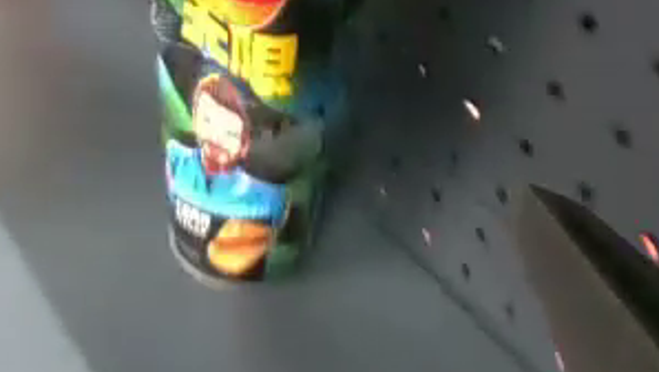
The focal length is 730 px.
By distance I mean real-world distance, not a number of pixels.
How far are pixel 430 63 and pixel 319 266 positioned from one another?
107 mm

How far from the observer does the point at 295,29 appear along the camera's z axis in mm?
218

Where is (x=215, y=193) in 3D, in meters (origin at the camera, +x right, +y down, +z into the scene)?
(-0.044, 0.003, 0.273)

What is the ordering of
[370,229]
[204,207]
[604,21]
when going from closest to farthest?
[604,21] < [204,207] < [370,229]

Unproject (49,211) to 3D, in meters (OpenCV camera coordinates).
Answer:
(-0.138, 0.012, 0.341)

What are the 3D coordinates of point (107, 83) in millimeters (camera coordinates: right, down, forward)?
(-127, -59, 401)

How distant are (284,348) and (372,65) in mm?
125

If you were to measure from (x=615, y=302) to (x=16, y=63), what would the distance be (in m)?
0.39

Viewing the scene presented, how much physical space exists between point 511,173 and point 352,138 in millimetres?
83

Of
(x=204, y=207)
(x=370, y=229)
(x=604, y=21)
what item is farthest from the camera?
(x=370, y=229)

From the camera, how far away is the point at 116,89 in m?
0.40

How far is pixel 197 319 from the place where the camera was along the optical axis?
314mm

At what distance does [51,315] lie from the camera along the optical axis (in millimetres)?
306

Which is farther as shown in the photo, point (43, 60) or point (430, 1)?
point (43, 60)

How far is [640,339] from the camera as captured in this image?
0.10 meters

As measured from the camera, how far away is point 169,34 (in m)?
0.24

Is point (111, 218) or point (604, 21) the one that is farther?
point (111, 218)

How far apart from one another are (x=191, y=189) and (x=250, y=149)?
42 mm

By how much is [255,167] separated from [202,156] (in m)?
0.02

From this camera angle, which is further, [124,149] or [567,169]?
[124,149]

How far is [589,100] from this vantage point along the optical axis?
24.5 cm

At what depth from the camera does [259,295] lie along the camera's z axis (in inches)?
12.82

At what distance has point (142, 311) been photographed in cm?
31.4
